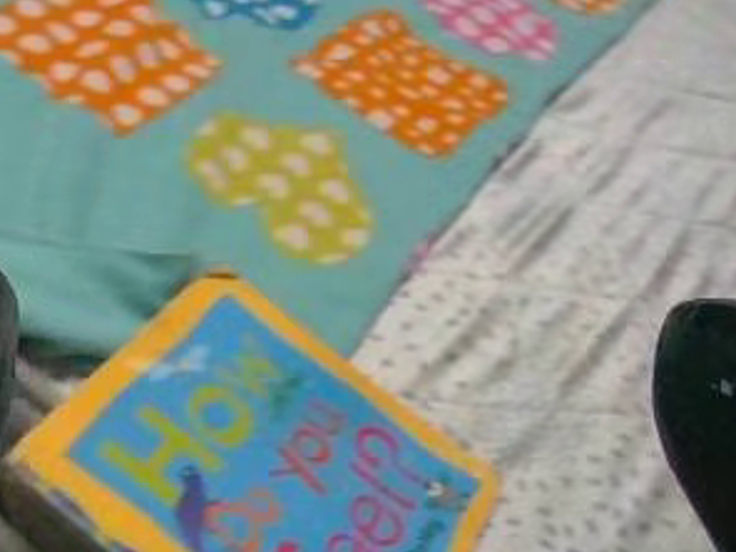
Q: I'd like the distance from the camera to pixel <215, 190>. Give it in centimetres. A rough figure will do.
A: About 58 centimetres.
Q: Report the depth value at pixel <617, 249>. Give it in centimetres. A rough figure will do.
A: About 69 centimetres.
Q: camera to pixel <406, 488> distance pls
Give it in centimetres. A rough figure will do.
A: About 48 centimetres.
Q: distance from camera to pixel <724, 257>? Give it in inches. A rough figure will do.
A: About 29 inches.
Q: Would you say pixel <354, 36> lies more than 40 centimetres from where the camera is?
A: Yes.
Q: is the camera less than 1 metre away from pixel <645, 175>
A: Yes.
